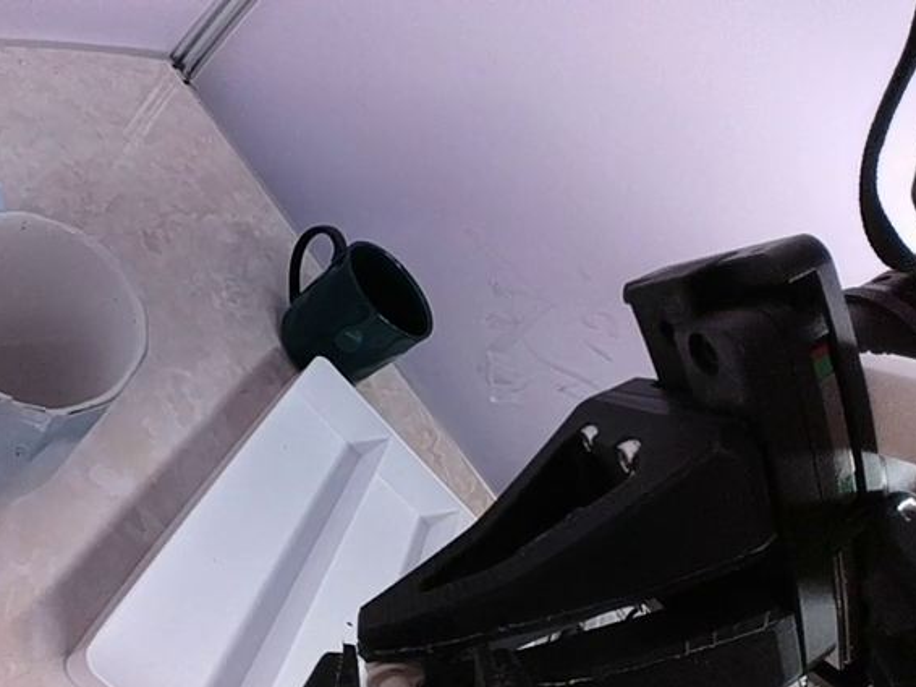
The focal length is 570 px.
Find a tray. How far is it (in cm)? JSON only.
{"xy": [322, 509], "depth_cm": 36.6}
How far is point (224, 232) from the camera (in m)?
0.444
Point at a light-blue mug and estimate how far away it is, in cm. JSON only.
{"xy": [31, 339], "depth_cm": 21.1}
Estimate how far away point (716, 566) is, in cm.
8.0
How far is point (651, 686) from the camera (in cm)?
8.6
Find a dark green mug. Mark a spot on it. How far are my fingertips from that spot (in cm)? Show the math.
Where the fingertips would meet: at (416, 672), depth ≈ 9.4 cm
Dark green mug: at (363, 311), depth ≈ 38.5 cm
Forward = object depth − fingertip depth = 38.5 − 9.4 = 29.1 cm
Right of the fingertips ≈ -3.3 cm
Down from the fingertips ≈ -10.3 cm
Total distance = √(forward² + right² + down²) = √(29.1² + (-3.3)² + (-10.3)²) = 31.0 cm
